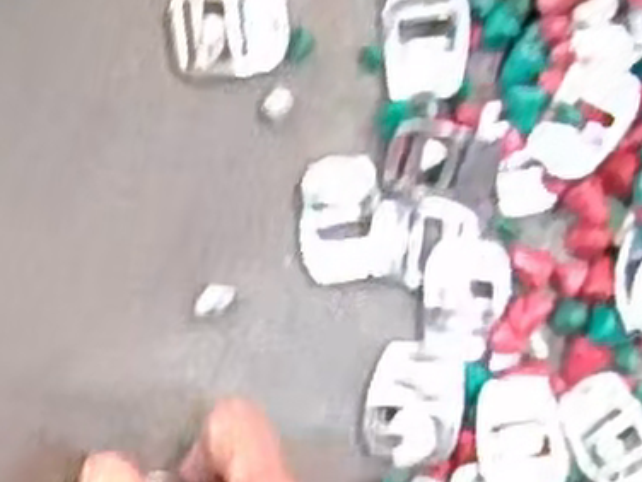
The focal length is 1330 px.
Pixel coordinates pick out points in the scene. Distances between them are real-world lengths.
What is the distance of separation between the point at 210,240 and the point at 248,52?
2.56 inches

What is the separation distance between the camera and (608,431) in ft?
1.519

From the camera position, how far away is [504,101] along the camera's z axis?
46.2 cm

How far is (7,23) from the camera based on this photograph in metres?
0.428

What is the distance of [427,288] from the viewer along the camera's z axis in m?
0.461

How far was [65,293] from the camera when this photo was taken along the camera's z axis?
44.5cm

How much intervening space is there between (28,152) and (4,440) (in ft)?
0.315

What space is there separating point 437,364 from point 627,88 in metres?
0.115

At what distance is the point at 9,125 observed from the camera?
1.418ft

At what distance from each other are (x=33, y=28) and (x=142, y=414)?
13.4 cm

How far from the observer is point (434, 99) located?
1.495ft

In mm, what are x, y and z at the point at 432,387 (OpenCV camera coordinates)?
(38, 50, 455)

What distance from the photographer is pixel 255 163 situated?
454mm

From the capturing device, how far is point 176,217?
0.449 m

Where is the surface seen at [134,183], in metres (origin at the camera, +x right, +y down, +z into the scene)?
(-0.063, -0.019, 0.447)

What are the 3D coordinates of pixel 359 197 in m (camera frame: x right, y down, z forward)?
(0.013, -0.015, 0.457)

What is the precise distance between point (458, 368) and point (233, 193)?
0.320 ft

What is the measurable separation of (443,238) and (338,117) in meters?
0.055
